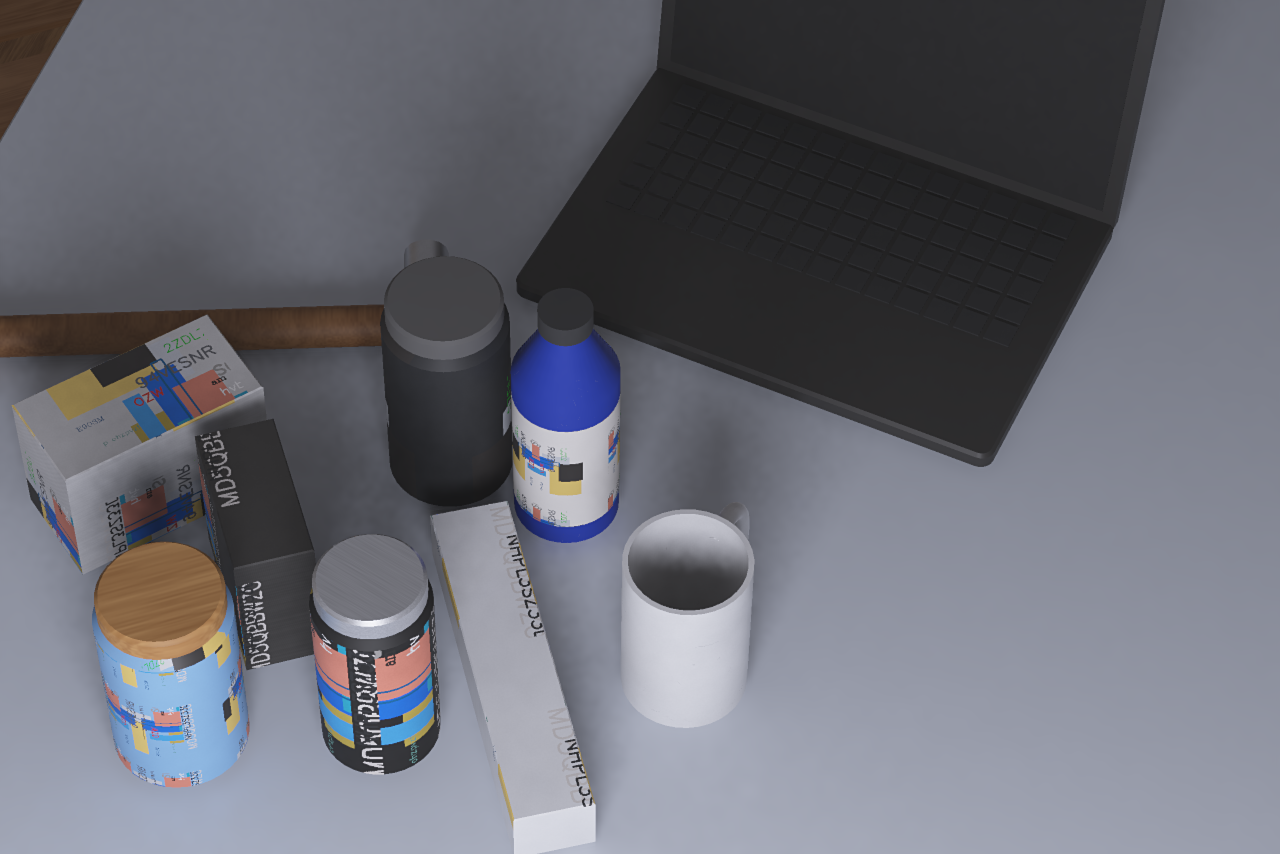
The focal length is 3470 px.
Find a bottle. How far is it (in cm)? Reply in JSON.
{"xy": [566, 423], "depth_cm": 187.5}
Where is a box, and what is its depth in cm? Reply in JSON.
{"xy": [259, 540], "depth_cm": 183.9}
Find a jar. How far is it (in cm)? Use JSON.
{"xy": [375, 654], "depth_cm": 176.6}
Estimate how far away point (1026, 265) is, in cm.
207.8
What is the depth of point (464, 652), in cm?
187.9
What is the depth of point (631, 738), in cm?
187.5
